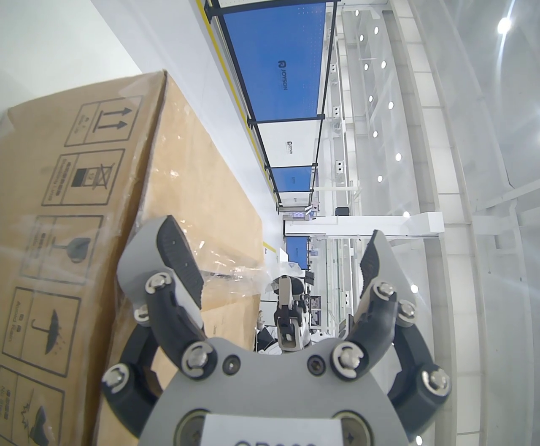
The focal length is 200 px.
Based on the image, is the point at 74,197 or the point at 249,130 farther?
the point at 249,130

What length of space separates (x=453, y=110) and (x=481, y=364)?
21.765 feet

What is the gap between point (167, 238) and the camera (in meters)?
0.093

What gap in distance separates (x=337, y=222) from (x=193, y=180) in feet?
23.840

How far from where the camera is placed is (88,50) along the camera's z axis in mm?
210

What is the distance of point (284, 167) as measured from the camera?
13.895 ft

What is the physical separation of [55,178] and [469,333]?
6831 millimetres

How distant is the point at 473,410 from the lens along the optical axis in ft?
12.770

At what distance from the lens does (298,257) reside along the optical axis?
742.5cm

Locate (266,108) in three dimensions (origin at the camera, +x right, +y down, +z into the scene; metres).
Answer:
(-0.110, -1.576, 2.734)

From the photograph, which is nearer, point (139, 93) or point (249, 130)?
point (139, 93)

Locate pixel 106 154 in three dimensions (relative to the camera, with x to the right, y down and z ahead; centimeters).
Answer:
(-8.9, -3.6, 10.2)

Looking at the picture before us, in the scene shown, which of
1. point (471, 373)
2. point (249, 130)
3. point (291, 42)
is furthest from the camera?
point (471, 373)

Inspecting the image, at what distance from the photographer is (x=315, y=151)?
3661mm

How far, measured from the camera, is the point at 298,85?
237.7 cm

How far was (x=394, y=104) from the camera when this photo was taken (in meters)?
6.989

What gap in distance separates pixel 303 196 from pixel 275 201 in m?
0.857
